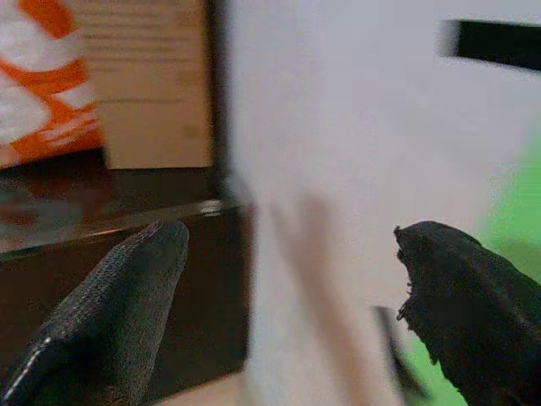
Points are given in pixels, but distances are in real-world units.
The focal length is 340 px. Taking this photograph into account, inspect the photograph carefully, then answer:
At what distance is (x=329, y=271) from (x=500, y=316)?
0.31 m

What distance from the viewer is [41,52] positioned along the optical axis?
1.609 feet

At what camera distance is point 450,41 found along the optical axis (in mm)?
174

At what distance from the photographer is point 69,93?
1.762ft

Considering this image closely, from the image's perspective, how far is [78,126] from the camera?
57.2cm

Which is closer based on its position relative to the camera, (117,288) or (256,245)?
(117,288)

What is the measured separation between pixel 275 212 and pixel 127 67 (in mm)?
297

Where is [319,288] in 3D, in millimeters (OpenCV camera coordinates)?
(56, 105, 403)

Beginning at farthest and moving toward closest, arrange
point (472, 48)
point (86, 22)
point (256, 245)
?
1. point (256, 245)
2. point (86, 22)
3. point (472, 48)

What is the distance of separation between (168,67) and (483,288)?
51.2 cm

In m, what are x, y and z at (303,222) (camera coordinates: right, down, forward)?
(0.038, 0.027, 0.404)

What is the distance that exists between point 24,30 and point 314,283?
1.692ft

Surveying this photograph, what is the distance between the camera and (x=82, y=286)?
65 millimetres

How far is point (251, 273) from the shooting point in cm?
64.1

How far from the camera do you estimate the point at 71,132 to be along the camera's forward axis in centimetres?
57.2

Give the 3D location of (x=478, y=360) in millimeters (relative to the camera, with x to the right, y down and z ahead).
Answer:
(43, 33, 71)

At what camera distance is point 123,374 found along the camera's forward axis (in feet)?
0.21

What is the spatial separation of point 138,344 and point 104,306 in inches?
0.53

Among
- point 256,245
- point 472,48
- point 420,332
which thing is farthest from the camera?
point 256,245

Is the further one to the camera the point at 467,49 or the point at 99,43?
the point at 99,43

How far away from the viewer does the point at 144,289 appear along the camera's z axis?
7.2cm

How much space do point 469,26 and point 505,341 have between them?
0.16 metres

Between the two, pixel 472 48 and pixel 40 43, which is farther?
pixel 40 43
